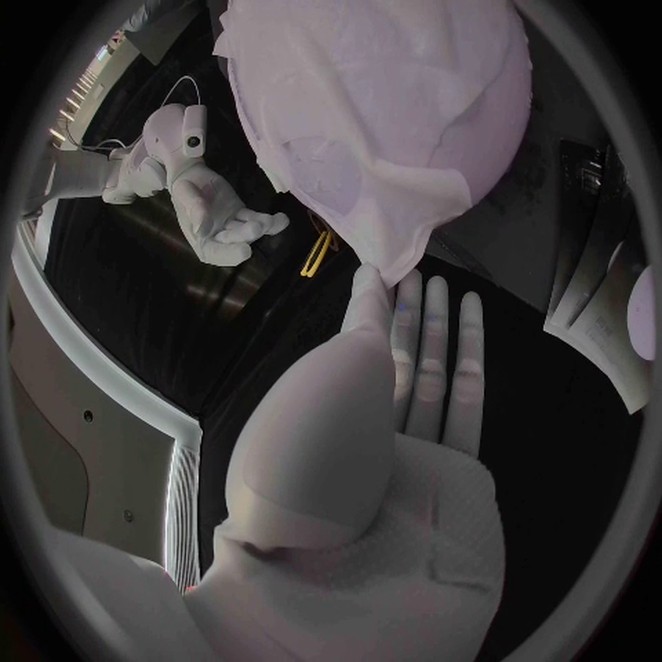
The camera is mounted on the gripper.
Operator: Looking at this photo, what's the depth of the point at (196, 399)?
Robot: ~1.27 m
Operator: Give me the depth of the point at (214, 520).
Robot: ~0.76 m
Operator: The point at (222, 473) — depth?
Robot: ~0.88 m
